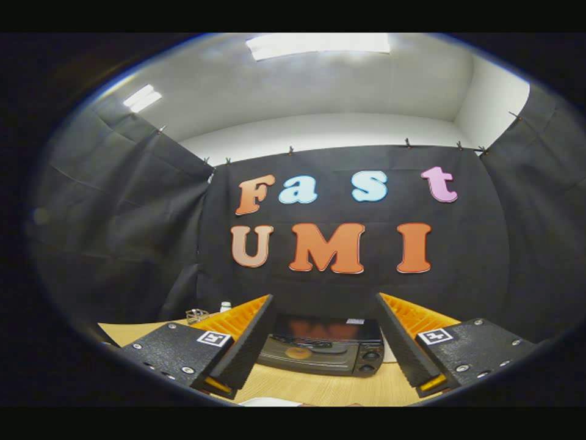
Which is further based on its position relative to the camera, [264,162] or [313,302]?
[264,162]

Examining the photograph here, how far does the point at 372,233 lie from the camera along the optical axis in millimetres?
883

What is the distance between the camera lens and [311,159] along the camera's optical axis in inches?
47.01

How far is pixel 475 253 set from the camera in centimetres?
65.0

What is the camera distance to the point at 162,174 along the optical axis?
1.074m

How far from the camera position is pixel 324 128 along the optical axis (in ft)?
7.359

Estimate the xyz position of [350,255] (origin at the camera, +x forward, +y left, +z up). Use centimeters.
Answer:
(88.4, -26.2, -18.7)

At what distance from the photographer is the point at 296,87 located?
76.38 inches

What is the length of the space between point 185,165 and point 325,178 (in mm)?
1015

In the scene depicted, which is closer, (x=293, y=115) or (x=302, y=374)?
(x=302, y=374)

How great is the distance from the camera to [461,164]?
847 mm

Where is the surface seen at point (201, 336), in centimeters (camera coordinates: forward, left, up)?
(7.5, 4.8, -6.3)

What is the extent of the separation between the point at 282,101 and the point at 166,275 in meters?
2.510

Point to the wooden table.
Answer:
[320, 388]

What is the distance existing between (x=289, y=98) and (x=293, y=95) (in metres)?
0.089

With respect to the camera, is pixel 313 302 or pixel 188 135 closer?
pixel 313 302

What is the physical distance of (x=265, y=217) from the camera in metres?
1.139

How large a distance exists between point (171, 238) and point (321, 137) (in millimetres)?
1983
